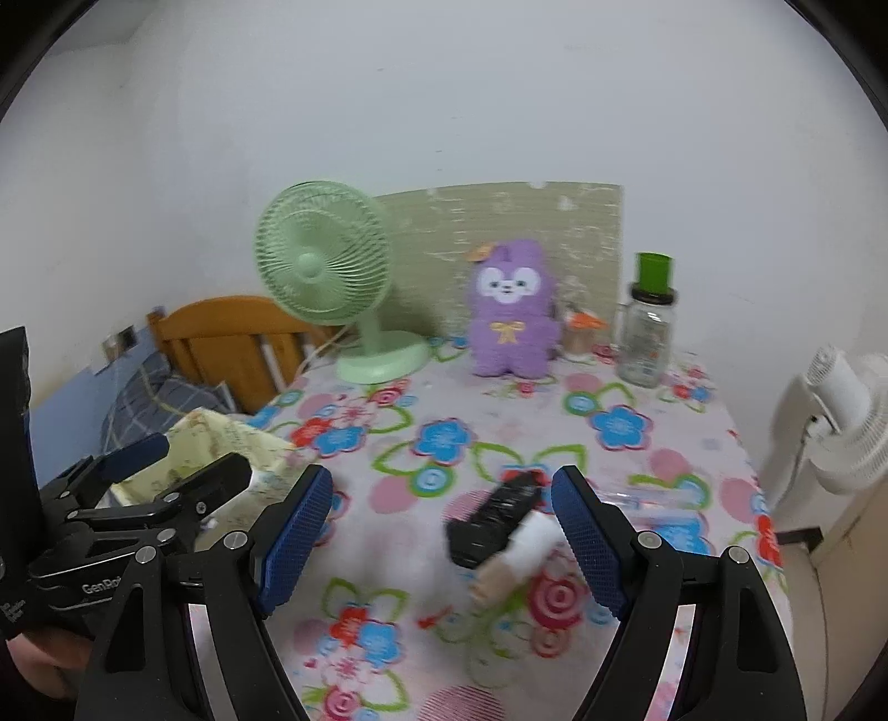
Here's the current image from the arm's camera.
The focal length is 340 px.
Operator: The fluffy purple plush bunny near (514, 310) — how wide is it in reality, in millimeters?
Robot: 126
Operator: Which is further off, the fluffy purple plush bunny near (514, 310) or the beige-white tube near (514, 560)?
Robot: fluffy purple plush bunny
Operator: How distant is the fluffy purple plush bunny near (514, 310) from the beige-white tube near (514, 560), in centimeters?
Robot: 34.6
